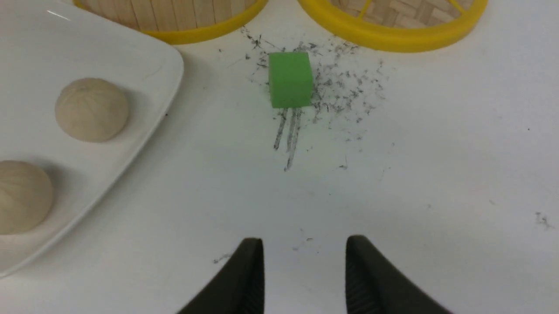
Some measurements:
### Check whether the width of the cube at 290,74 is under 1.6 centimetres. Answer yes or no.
no

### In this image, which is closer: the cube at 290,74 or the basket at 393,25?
Should be the cube.

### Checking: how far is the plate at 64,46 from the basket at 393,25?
Around 31.6 centimetres.

